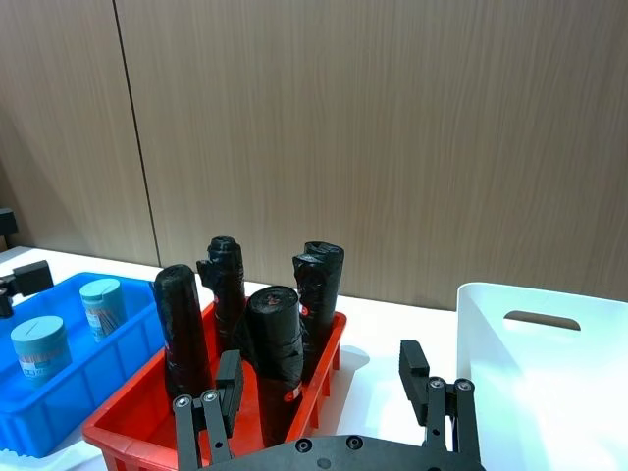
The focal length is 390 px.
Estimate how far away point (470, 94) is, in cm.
49.4
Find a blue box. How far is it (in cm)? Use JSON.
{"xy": [37, 416], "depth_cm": 35.4}
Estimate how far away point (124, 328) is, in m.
0.452
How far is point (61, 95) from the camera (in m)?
0.693
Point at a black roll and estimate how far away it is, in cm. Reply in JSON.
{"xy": [188, 377], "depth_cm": 39.0}
